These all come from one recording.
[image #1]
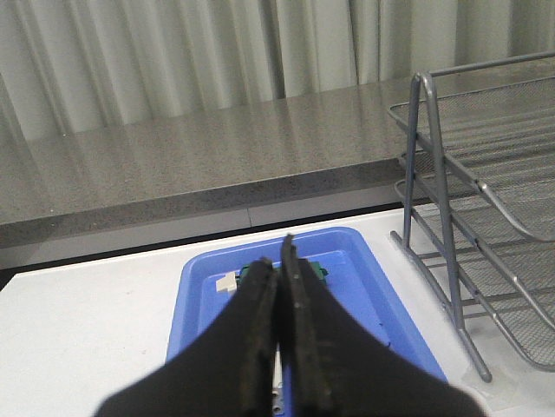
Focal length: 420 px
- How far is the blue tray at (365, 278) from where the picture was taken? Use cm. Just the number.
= 55.2
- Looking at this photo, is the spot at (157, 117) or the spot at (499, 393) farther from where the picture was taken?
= spot at (157, 117)
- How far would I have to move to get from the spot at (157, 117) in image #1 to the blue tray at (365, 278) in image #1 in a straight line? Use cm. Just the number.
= 89.8
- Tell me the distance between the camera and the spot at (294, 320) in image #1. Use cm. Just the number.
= 8.8
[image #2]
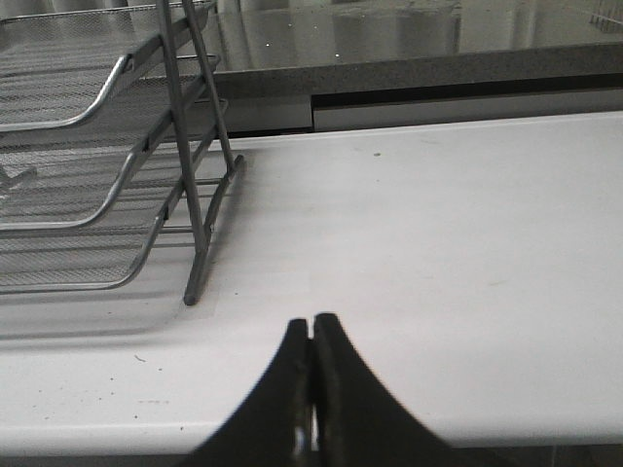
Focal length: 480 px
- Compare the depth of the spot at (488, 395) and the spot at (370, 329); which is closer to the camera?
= spot at (488, 395)
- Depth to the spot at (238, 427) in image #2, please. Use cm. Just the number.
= 7.0
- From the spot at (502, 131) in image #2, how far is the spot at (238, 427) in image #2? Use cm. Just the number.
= 63.9
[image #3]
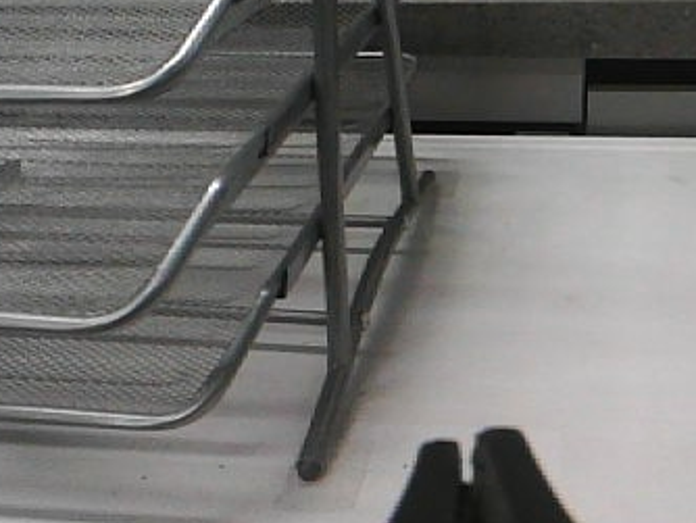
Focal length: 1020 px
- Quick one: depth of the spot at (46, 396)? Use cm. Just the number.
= 45.5
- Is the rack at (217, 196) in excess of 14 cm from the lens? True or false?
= true
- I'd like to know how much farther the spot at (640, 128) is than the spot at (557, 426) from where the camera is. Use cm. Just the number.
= 26.0
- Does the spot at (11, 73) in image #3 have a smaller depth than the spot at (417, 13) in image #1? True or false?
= true
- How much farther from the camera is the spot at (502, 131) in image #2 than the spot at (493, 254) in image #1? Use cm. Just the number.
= 27.2
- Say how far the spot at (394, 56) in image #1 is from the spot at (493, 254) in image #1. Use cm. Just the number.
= 96.9
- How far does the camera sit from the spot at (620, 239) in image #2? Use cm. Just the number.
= 41.7
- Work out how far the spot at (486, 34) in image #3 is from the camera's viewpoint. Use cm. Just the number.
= 65.9
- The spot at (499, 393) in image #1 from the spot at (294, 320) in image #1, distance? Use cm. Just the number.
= 39.8
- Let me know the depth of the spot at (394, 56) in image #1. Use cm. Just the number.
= 121.5
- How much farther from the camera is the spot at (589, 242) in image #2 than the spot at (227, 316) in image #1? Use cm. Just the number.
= 32.8
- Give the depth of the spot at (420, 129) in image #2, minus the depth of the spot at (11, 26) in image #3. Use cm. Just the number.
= 24.1
